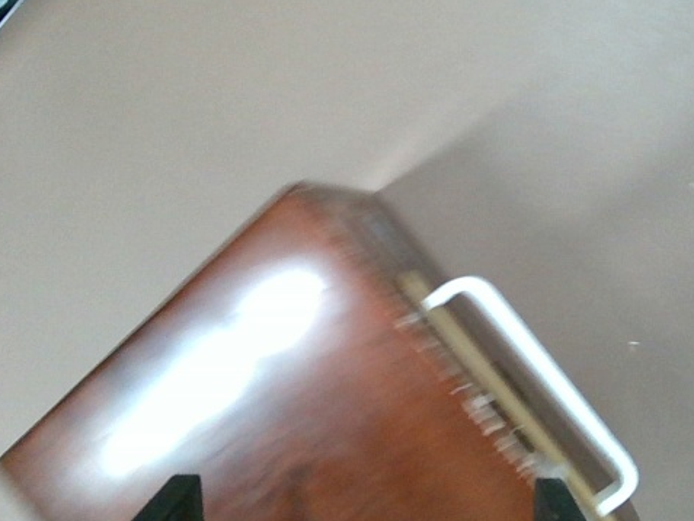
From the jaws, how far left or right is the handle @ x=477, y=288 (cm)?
right: 5.3
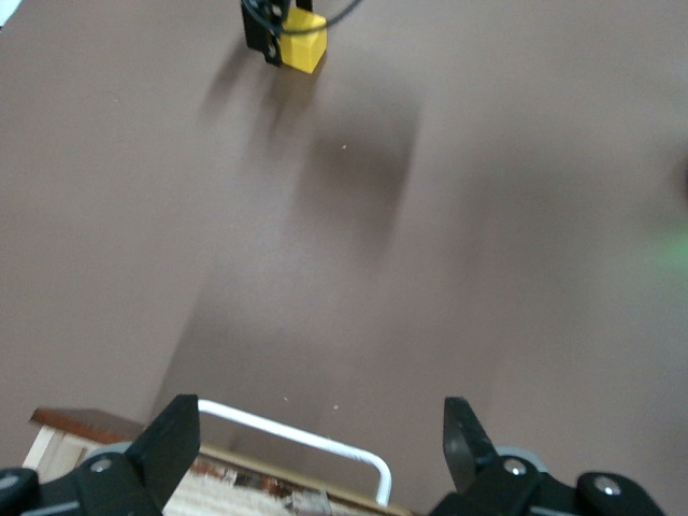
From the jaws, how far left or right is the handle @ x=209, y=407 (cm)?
left: 14.1
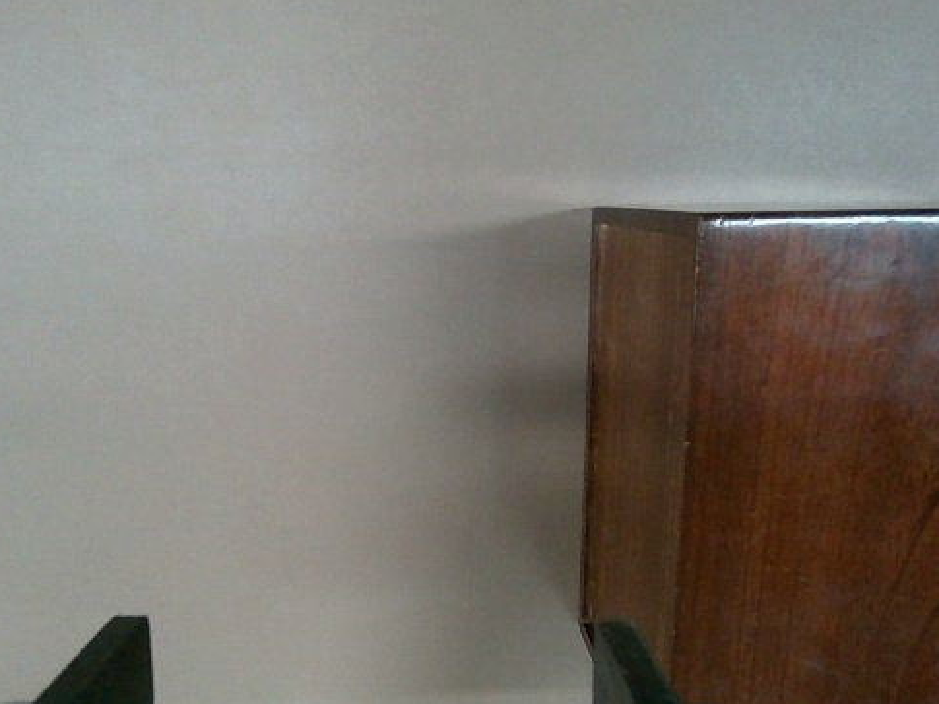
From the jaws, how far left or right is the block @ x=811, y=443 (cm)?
right: 20.7
